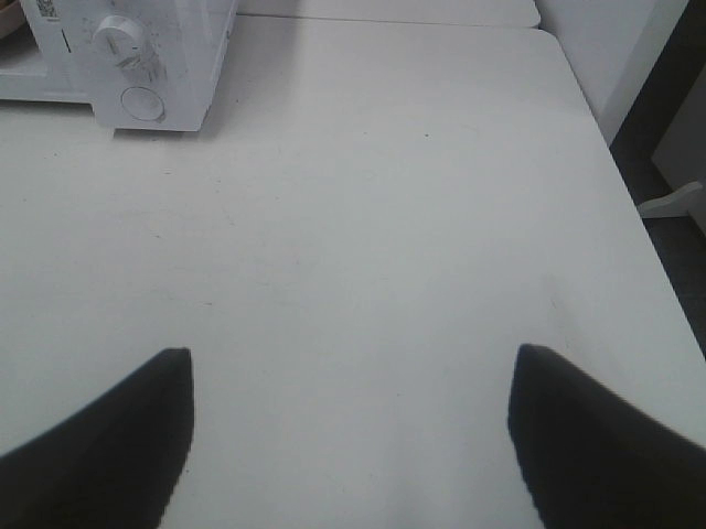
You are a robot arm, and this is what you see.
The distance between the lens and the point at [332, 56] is 63 centimeters.
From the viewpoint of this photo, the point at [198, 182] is 49 centimeters away.
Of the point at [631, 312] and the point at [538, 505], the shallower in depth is the point at [538, 505].
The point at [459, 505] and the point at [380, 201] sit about 25 centimeters from each other.
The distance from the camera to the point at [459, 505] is 33 centimeters.
